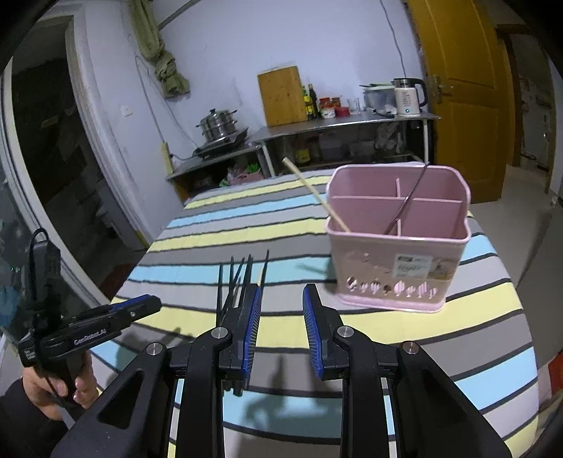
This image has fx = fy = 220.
Question: How far is the spot at pixel 404,265 from me, looking through this camera? No need to be exact.
Answer: around 18 centimetres

Question: Is the spot at pixel 128,265 more than 88 centimetres from where the picture was taken? Answer yes or no.
Answer: yes

Question: What depth does the camera see the spot at pixel 388,104 at? No need to be exact.
Answer: around 108 centimetres

Question: Estimate how far from the lens the spot at pixel 279,165 is. No need to be exact.
Answer: around 149 centimetres

Question: In three-dimensional space, how far apart are the spot at pixel 404,265 and the spot at pixel 279,165? No need to be exact.
Answer: around 142 centimetres

